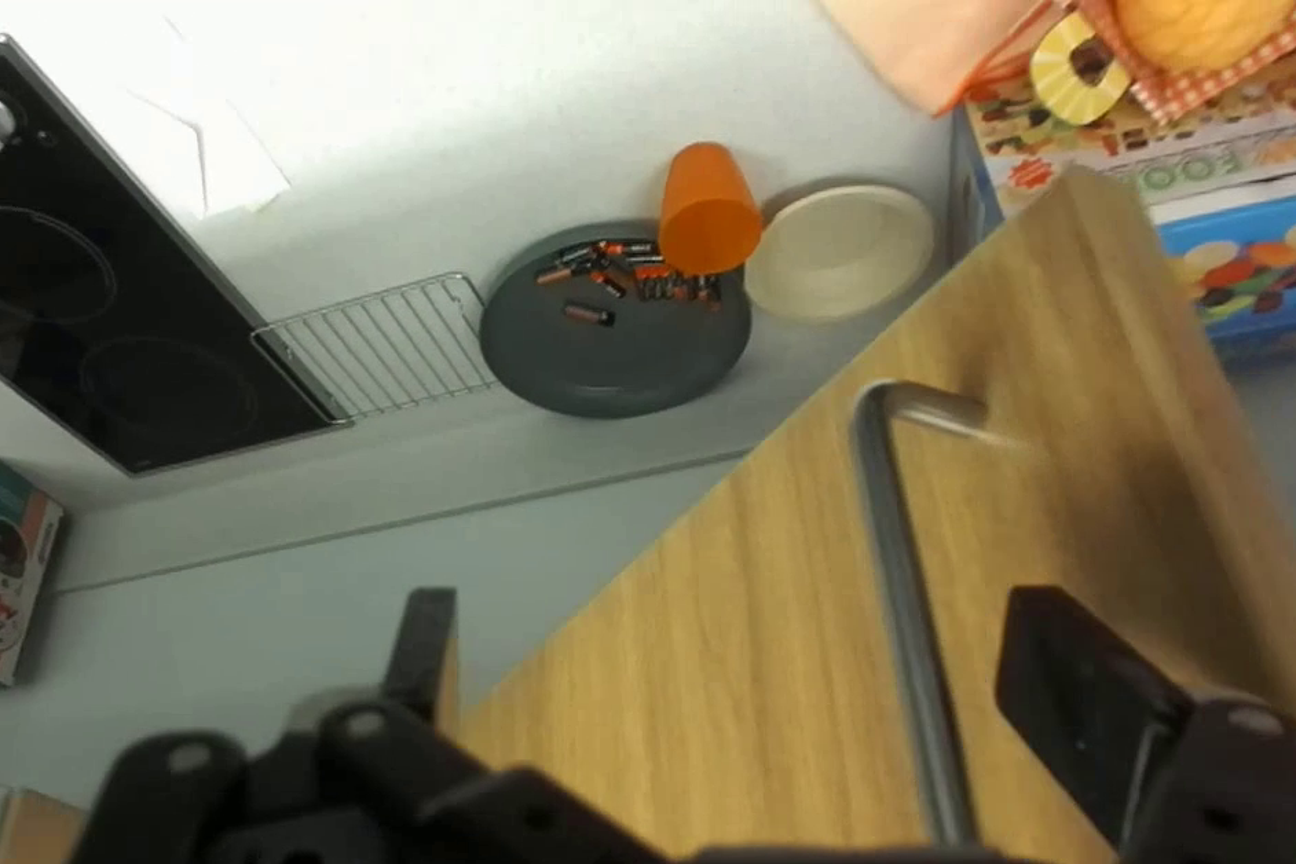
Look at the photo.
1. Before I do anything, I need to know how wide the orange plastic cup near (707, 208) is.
73 millimetres
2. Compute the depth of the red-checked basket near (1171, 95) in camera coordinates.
647 millimetres
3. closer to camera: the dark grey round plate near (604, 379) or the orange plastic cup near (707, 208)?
the orange plastic cup
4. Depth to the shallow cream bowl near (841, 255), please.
891 millimetres
